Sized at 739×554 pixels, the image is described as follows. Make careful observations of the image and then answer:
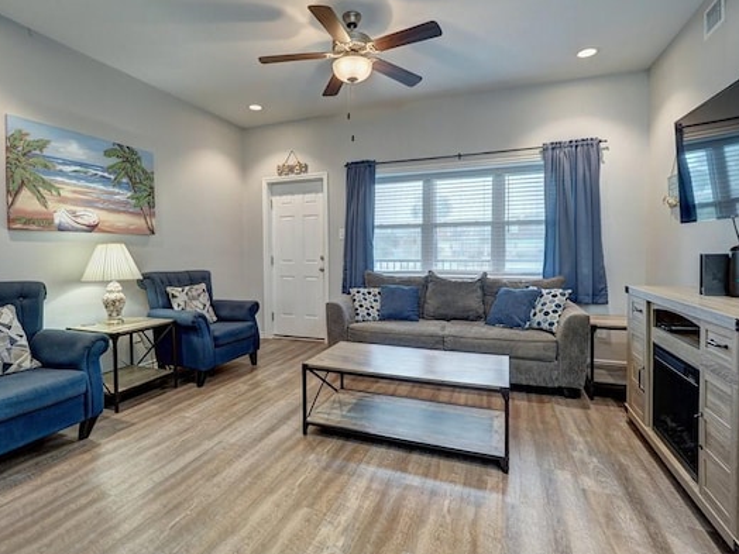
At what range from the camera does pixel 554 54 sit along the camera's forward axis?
3348 mm

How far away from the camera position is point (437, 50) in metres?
3.21

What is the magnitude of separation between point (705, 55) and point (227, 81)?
3755 mm

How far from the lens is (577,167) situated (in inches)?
152

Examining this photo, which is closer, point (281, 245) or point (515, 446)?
point (515, 446)

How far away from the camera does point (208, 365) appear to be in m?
3.31

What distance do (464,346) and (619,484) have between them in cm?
149

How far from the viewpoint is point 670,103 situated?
326 cm

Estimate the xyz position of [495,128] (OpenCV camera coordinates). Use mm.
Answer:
(1310, -1558, 4158)

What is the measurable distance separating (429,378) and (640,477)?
3.76 feet

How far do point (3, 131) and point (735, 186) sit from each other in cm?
448

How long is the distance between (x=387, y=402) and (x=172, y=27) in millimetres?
3147

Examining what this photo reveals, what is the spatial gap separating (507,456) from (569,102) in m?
3.42

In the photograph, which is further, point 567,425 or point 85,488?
point 567,425

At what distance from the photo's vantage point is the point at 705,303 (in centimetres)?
185

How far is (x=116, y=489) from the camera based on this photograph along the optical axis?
1.93 metres

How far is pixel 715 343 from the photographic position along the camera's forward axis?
169 centimetres

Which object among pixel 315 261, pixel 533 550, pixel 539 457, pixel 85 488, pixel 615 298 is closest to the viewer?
pixel 533 550

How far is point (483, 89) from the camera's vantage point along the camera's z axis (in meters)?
4.08

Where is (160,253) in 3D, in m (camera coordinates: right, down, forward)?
(-2.12, -0.25, 3.90)

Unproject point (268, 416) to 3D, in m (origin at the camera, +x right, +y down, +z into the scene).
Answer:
(-0.71, 0.97, 2.79)

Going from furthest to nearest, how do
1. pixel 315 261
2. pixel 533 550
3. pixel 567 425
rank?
pixel 315 261 > pixel 567 425 > pixel 533 550
